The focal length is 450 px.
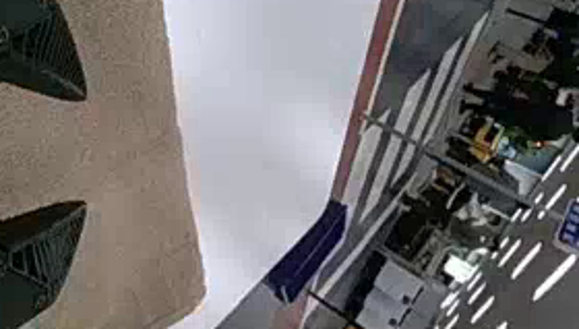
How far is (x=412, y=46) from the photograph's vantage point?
3.963 meters

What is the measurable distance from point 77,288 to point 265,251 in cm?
39.7

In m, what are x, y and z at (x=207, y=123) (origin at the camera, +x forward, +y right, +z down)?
(0.384, -0.072, -0.036)

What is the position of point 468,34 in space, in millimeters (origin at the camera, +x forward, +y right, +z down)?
(5491, 2100, -1549)

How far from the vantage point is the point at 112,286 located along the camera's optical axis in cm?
35.5

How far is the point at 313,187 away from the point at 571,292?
615.4 cm

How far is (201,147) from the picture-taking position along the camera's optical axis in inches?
15.56

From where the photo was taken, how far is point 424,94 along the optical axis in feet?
16.876

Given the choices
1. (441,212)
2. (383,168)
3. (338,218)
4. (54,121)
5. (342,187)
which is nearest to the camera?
(54,121)

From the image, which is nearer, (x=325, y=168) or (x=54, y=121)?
(x=54, y=121)

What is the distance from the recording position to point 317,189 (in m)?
0.764

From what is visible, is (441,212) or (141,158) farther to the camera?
(441,212)

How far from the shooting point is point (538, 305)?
6.278 metres

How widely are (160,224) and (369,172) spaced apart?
4522mm

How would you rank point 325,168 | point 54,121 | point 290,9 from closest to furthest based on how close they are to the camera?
1. point 54,121
2. point 290,9
3. point 325,168

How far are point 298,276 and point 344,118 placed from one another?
5.663 feet

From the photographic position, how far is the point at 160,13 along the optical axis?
9.61 inches

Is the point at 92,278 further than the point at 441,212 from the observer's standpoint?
No

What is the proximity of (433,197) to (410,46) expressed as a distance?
15.189 ft

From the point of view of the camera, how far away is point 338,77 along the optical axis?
581 millimetres

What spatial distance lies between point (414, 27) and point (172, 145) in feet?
12.401

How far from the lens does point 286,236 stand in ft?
2.468

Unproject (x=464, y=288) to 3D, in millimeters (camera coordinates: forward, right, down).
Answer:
(8717, 3201, 2294)
